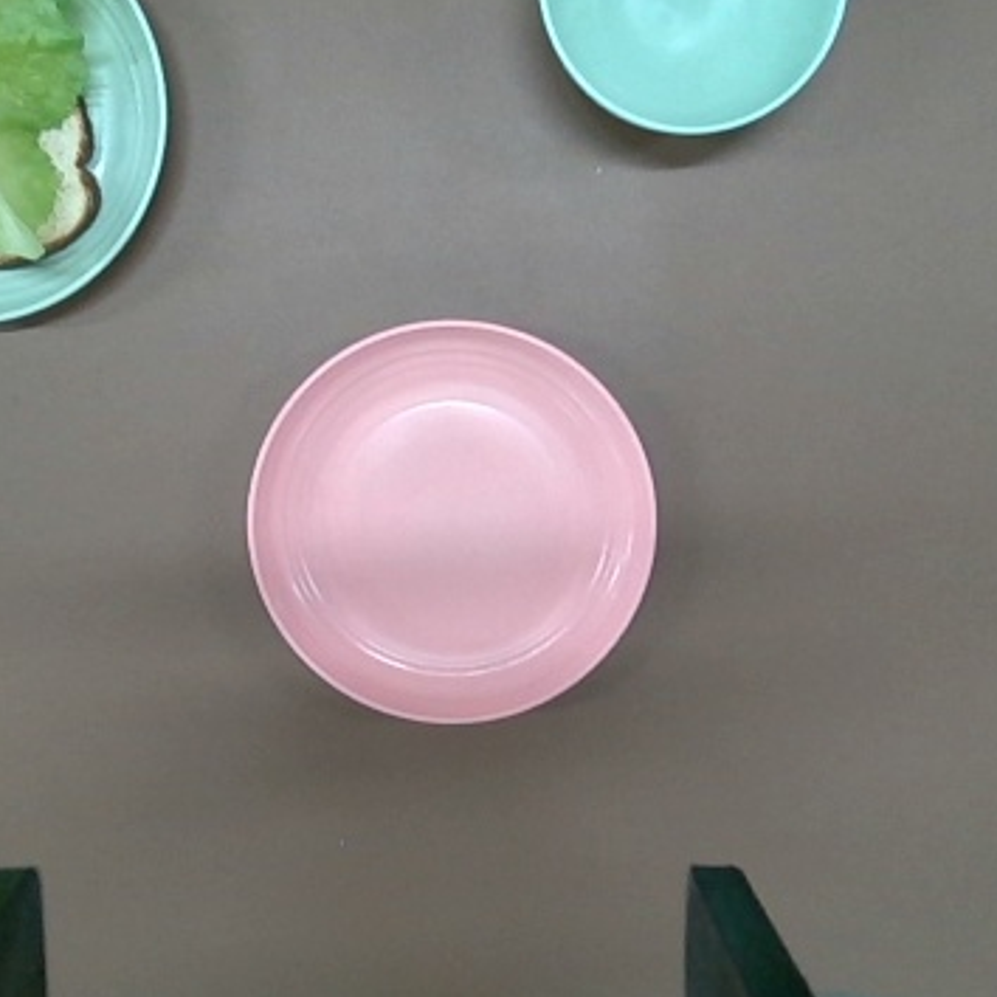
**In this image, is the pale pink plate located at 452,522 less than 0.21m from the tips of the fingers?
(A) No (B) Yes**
(A) No

